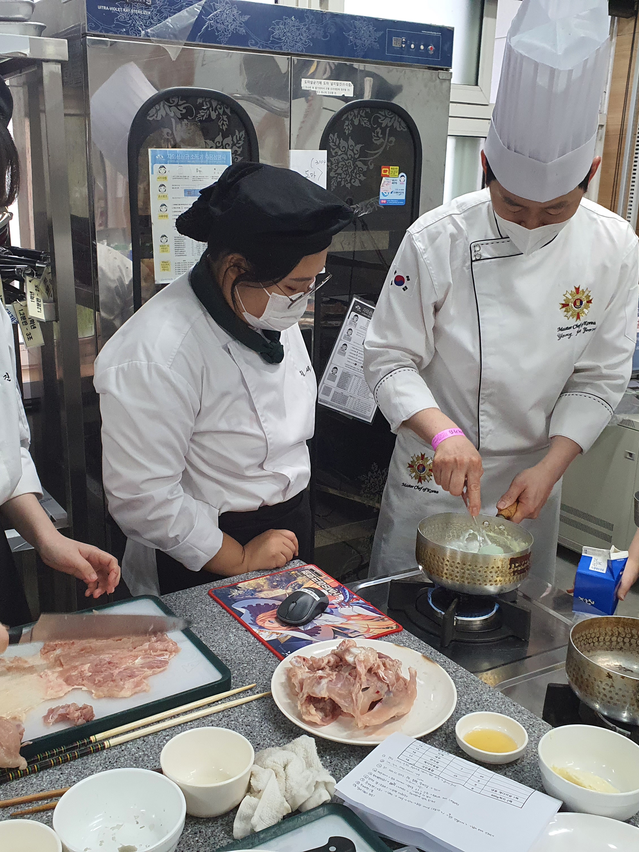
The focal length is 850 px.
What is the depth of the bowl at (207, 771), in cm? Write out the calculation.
Edge pixels: (160, 757), (254, 757)
Physical span ≈ 10.8 cm
Span in the image = 254 − 160 = 94 px
Depth = focal length × physical span / span in the image = 850 × 10.8 / 94 = 97.7 cm
